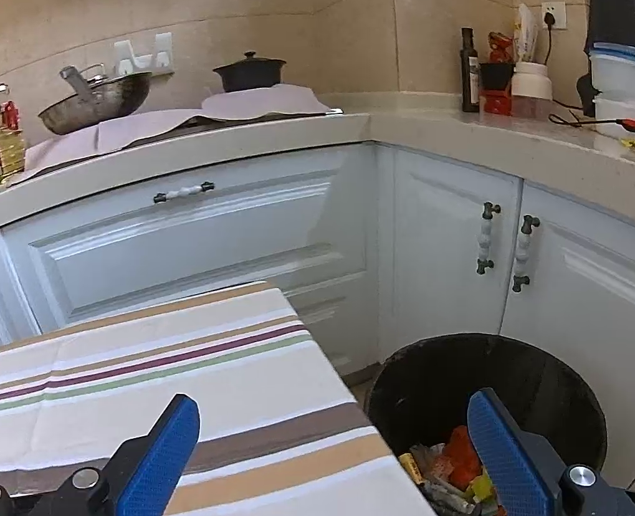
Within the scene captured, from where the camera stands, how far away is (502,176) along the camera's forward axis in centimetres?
50.0

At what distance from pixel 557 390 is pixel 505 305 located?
0.197 metres

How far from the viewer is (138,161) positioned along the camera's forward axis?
2.019 feet

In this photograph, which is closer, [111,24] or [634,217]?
[634,217]

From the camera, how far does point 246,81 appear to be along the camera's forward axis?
88.5 cm

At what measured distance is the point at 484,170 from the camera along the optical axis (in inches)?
20.95

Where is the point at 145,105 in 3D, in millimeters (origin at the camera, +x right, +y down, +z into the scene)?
(-537, -489, 1047)

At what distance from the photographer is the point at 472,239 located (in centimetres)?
59.8

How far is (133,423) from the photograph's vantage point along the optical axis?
271mm

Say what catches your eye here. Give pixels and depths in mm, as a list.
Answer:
- counter (563, 147): 364 mm
- striped table (176, 377): 324 mm
- black trash bin (570, 377): 362 mm

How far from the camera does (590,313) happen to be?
1.314ft

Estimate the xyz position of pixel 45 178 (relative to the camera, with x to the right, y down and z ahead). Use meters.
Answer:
(-0.485, -0.155, 0.547)

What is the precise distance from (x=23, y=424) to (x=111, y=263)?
17.83 inches

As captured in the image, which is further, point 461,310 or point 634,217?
point 461,310

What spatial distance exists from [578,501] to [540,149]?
1.470ft

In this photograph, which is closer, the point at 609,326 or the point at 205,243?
the point at 609,326

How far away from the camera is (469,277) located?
0.620 m

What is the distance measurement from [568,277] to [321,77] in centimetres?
104.6
